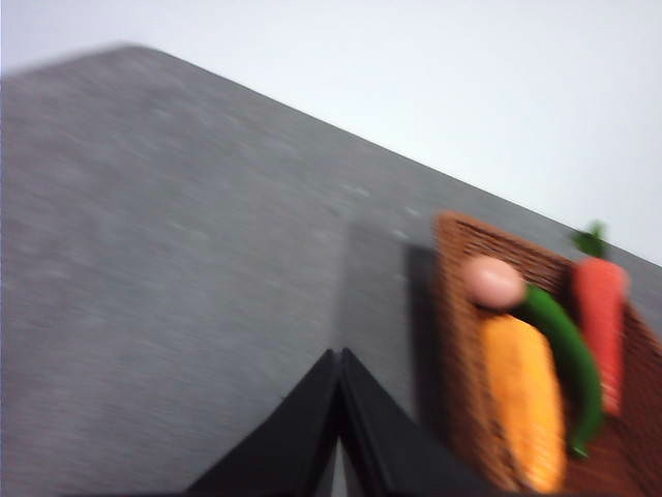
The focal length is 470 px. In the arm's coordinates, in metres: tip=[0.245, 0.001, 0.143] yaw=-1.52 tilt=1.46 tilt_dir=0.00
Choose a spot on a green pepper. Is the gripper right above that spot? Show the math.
Green pepper: at (564, 356)
Spot straight below the gripper: below the image
Offset right in the image ≈ 0.222 m
Offset up in the image ≈ 0.191 m
Image right, in the arm's axes = (cos(yaw), sin(yaw)) = (cos(-1.52), sin(-1.52)) = (0.051, -0.999)
Image up, in the arm's axes = (-sin(yaw), cos(yaw)) = (0.999, 0.051)
Move = offset right · image right + offset up · image up = 0.222 · (0.051, -0.999) + 0.191 · (0.999, 0.051) = (0.202, -0.212) m
New position = tip + move = (0.245, 0.001) + (0.202, -0.212) = (0.447, -0.211) m
Distance to move = √(0.202² + (-0.212)²) = 0.293 m
Lined up (within 0.02 m)? 0.293 ≥ 0.02, so no
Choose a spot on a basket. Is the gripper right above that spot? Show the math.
Basket: at (461, 342)
Spot straight below the gripper: below the image
Offset right in the image ≈ 0.103 m
Offset up in the image ≈ 0.126 m
Image right, in the arm's axes = (cos(yaw), sin(yaw)) = (cos(-1.52), sin(-1.52)) = (0.051, -0.999)
Image up, in the arm's axes = (-sin(yaw), cos(yaw)) = (0.999, 0.051)
Move = offset right · image right + offset up · image up = 0.103 · (0.051, -0.999) + 0.126 · (0.999, 0.051) = (0.131, -0.096) m
New position = tip + move = (0.245, 0.001) + (0.131, -0.096) = (0.376, -0.095) m
Distance to move = √(0.131² + (-0.096)²) = 0.162 m
Lined up (within 0.02 m)? 0.162 ≥ 0.02, so no
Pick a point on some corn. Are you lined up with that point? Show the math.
Corn: at (525, 401)
Spot straight below the gripper: below the image
Offset right in the image ≈ 0.139 m
Offset up in the image ≈ 0.099 m
Image right, in the arm's axes = (cos(yaw), sin(yaw)) = (cos(-1.52), sin(-1.52)) = (0.051, -0.999)
Image up, in the arm's axes = (-sin(yaw), cos(yaw)) = (0.999, 0.051)
Move = offset right · image right + offset up · image up = 0.139 · (0.051, -0.999) + 0.099 · (0.999, 0.051) = (0.106, -0.134) m
New position = tip + move = (0.245, 0.001) + (0.106, -0.134) = (0.351, -0.133) m
Distance to move = √(0.106² + (-0.134)²) = 0.171 m
Lined up (within 0.02 m)? 0.171 ≥ 0.02, so no
